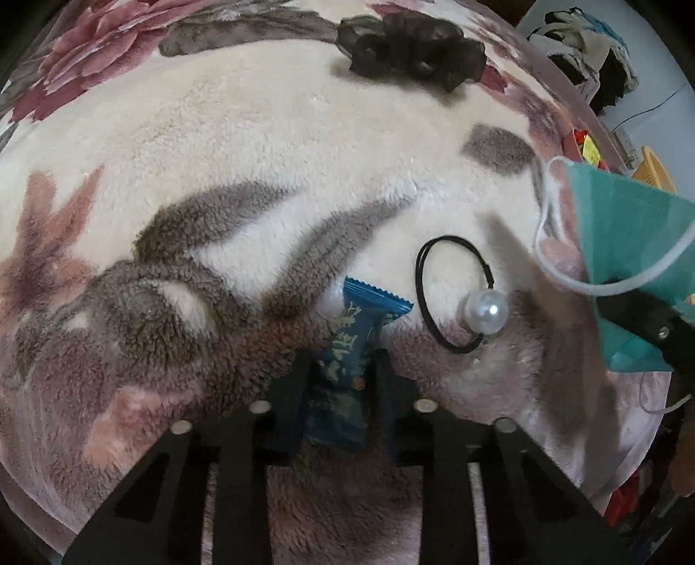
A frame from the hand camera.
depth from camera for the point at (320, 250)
~0.130 metres

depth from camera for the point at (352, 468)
~0.101 metres

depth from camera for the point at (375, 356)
~0.109 metres

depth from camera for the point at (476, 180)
~0.143 metres

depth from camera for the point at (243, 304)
~0.115 metres

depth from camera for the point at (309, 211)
~0.132 metres

